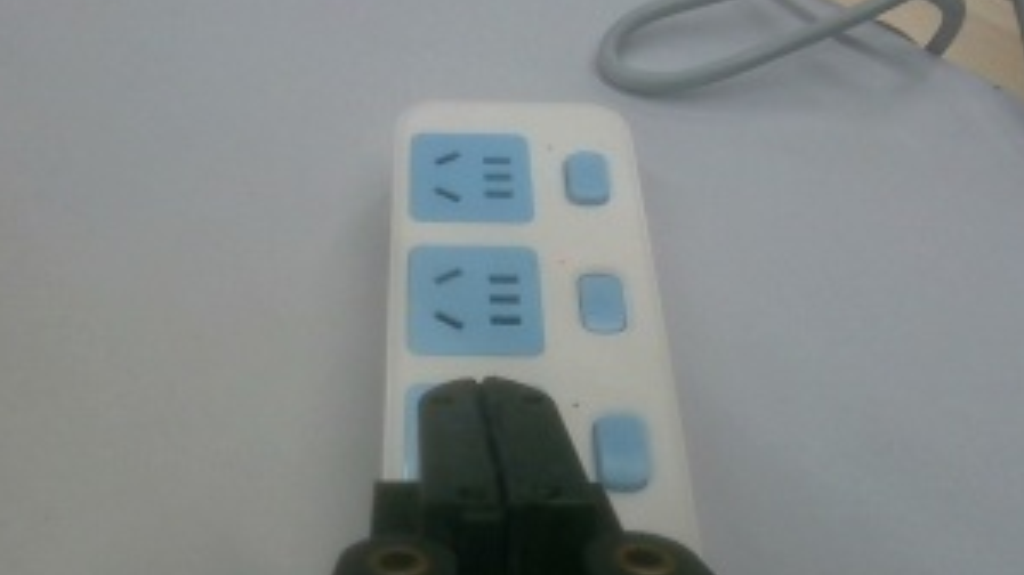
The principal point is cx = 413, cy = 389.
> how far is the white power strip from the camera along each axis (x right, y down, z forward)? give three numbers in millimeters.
(29, -31, 196)
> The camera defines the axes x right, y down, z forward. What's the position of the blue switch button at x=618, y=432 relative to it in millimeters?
(48, 10, 173)
